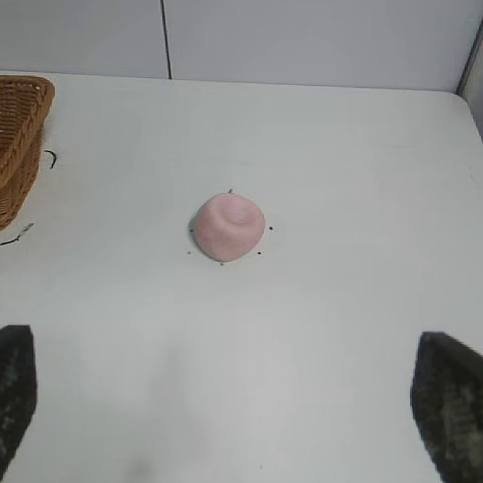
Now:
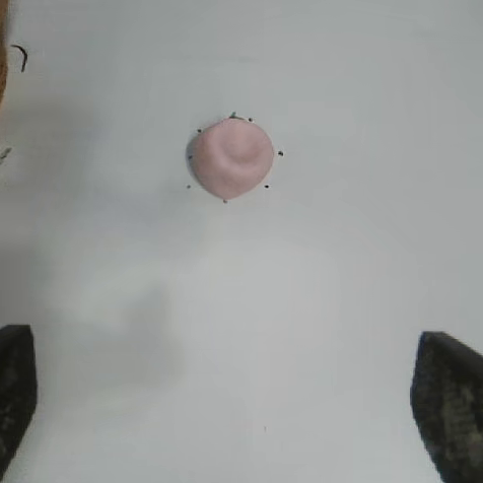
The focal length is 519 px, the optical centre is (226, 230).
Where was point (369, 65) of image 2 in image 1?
[345, 168]
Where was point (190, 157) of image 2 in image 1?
[191, 231]
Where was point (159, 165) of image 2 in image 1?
[164, 236]
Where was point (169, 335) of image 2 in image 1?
[168, 373]
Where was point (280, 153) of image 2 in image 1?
[271, 228]
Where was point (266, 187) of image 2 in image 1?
[259, 253]
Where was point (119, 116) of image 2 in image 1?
[131, 200]
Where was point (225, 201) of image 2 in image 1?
[222, 264]
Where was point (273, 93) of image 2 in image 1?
[264, 186]
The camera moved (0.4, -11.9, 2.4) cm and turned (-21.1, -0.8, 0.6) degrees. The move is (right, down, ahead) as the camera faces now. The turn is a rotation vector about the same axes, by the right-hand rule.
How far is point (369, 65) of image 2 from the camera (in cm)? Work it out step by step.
Match in image 1: (345, 168)
Lens distortion: small
Without the rotation = (345, 168) rotated by (21.1, 0.8, -0.6) degrees = (366, -47)
Disparity in y = -47 - 65 = -112 px
Pixels from centre = -47 - 230 = -277 px
Depth = (focal length * move down - pixels from centre * move ahead) / disparity = (519 * (-11.9) - (-277) * 2.4) / (-112) = (-6176.1 - (-664.8)) / (-112) = -5511.3 / (-112) = 49.2 cm
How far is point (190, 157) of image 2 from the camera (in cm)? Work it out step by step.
Match in image 1: (191, 231)
Lens distortion: small
Without the rotation = (191, 231) rotated by (21.1, 0.8, -0.6) degrees = (195, 31)
Disparity in y = 31 - 157 = -126 px
Pixels from centre = 31 - 230 = -199 px
Depth = (focal length * move down - pixels from centre * move ahead) / disparity = (519 * (-11.9) - (-199) * 2.4) / (-126) = (-6176.1 - (-477.6)) / (-126) = -5698.5 / (-126) = 45.2 cm
